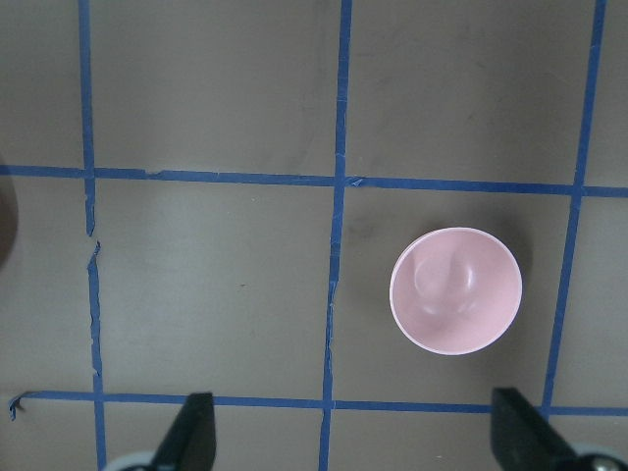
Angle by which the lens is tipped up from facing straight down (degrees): 10 deg
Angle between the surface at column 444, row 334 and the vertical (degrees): 20 deg
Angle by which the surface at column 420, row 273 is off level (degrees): 4 deg
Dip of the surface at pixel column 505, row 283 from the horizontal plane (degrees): 64 deg
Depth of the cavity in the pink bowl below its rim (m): 0.051 m
